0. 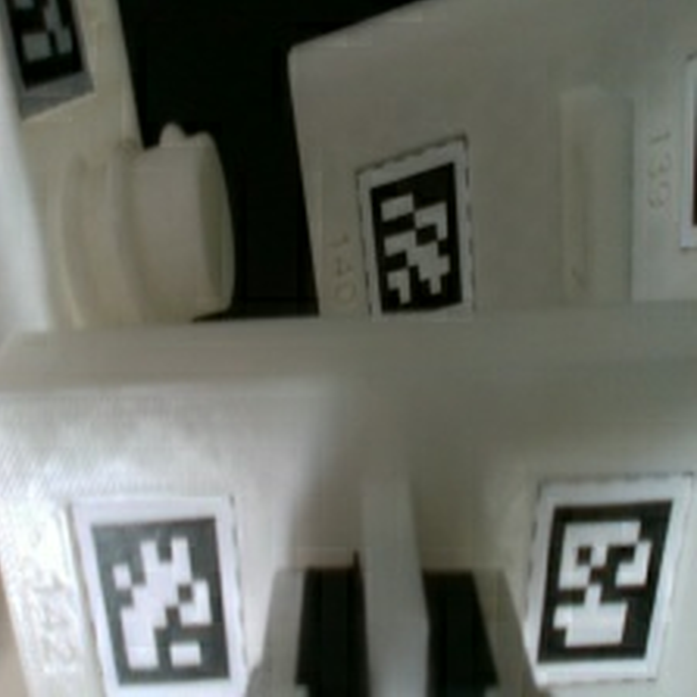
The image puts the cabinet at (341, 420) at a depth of 7 centimetres.
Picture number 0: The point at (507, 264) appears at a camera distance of 12 centimetres.
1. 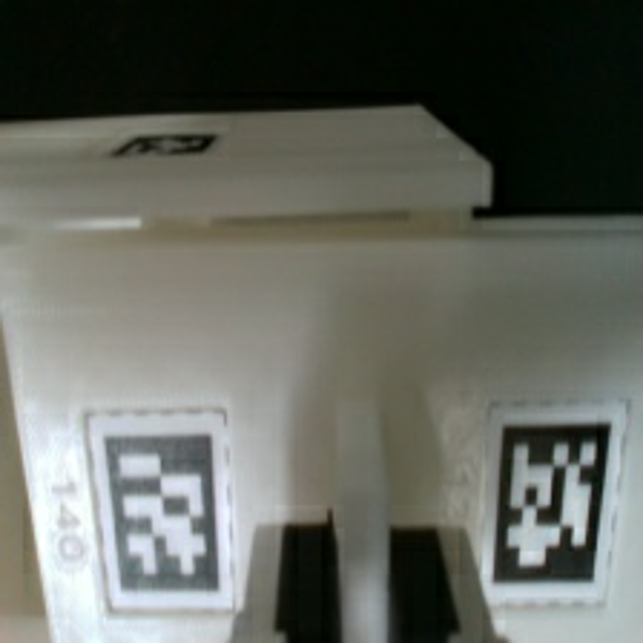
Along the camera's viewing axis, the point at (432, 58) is 13 centimetres out.
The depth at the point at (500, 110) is 13 centimetres.
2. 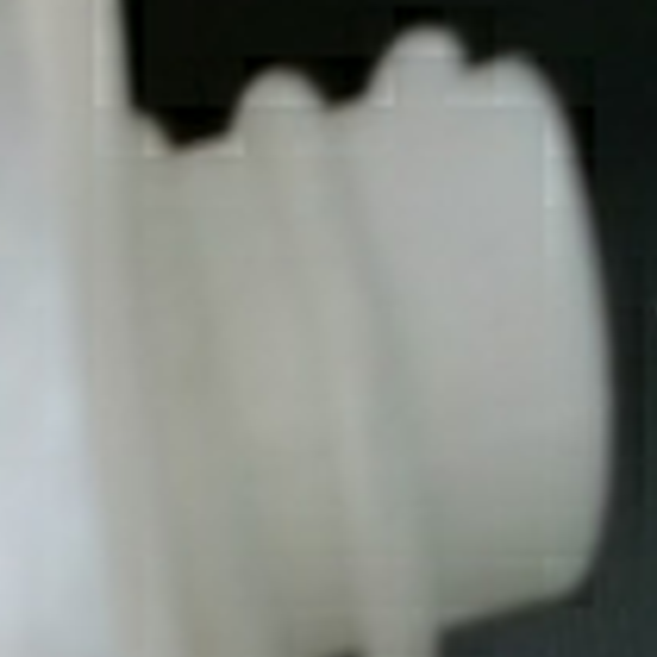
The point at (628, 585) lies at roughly 11 centimetres from the camera.
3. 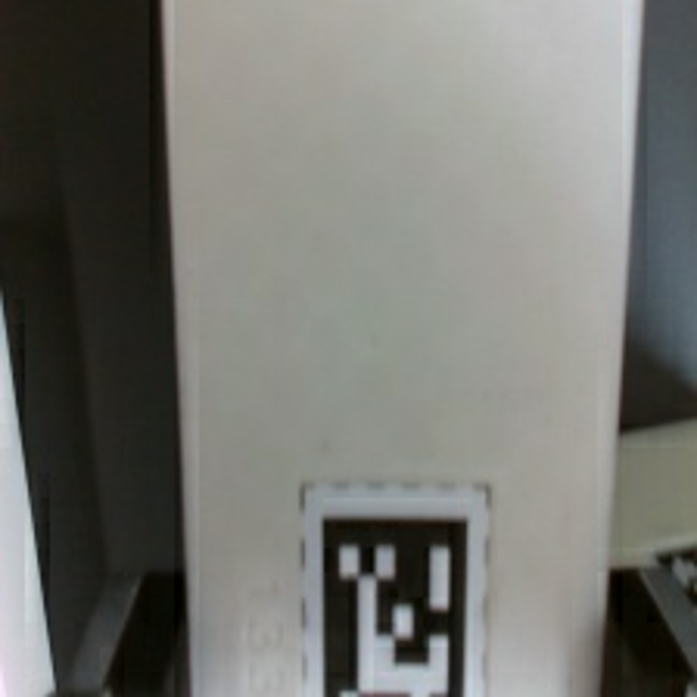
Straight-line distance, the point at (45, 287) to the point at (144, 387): 5 centimetres.
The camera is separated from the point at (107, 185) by 22 centimetres.
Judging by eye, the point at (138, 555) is 24 centimetres from the camera.
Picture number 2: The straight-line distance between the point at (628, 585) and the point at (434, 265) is 4 centimetres.
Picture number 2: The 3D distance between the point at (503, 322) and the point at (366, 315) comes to 1 centimetre.
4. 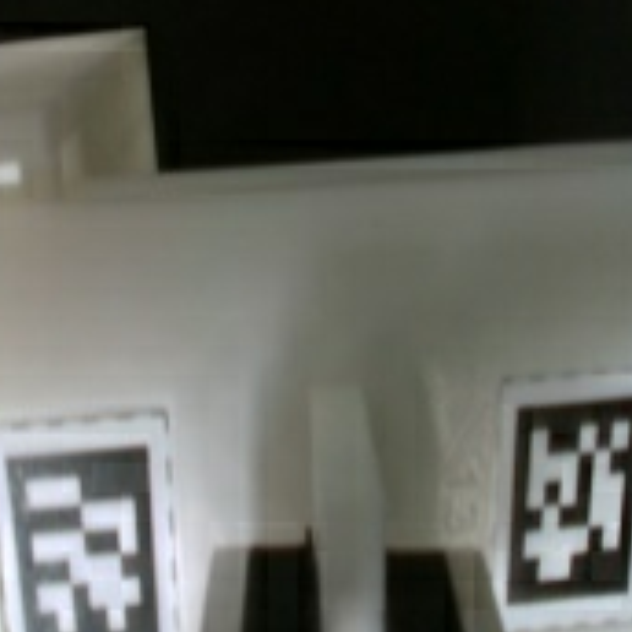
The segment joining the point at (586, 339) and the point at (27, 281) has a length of 7 centimetres.
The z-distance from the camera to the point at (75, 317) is 8 centimetres.
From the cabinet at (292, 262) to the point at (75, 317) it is 3 centimetres.
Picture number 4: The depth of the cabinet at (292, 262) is 8 centimetres.
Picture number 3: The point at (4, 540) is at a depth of 23 centimetres.
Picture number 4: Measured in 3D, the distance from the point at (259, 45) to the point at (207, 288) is 6 centimetres.
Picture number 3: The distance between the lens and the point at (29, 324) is 23 centimetres.
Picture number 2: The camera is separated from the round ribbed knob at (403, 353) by 8 centimetres.
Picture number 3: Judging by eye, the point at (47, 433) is 23 centimetres from the camera.
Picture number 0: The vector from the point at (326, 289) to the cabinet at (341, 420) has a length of 5 centimetres.
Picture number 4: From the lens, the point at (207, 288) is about 8 centimetres away.
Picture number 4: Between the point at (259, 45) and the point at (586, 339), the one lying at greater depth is the point at (259, 45).
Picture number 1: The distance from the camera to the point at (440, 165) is 8 centimetres.
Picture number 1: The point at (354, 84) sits 13 centimetres from the camera.
